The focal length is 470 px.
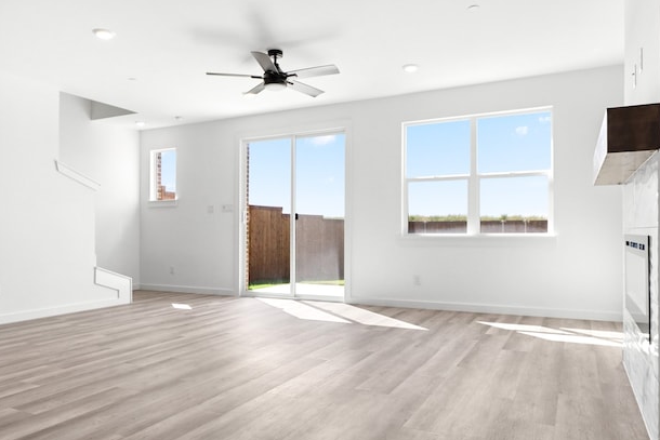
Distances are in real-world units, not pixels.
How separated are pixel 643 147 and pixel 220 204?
6.10 meters

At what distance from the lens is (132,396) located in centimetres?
266

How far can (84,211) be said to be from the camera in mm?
5872

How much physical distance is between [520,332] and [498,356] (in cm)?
97

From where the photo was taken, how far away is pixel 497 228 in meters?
5.44

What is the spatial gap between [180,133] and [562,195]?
5624 millimetres

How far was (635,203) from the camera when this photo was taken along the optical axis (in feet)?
8.61

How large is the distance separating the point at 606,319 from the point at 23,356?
5286 mm

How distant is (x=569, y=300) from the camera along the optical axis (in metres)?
5.00

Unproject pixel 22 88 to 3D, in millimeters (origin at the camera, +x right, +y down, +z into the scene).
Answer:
(-3385, -1452, 5235)

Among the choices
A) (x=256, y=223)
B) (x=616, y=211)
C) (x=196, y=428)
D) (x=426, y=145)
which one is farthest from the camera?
(x=256, y=223)

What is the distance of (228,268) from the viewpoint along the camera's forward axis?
280 inches

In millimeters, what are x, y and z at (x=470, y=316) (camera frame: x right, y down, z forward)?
(1538, 1056, 5184)

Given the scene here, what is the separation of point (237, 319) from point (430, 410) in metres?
3.04

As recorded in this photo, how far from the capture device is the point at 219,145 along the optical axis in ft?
23.8

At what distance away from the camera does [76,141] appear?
6934 mm

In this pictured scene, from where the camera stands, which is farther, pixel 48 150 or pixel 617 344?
pixel 48 150

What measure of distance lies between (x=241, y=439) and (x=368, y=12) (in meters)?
3.14

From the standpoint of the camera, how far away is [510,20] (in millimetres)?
3807

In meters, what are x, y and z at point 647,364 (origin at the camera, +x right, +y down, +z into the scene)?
(1.45, 0.66, 2.15)

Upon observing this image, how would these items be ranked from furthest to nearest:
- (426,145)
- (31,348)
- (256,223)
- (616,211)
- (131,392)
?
1. (256,223)
2. (426,145)
3. (616,211)
4. (31,348)
5. (131,392)

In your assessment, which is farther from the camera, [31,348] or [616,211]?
[616,211]

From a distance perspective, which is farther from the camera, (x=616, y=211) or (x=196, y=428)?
(x=616, y=211)
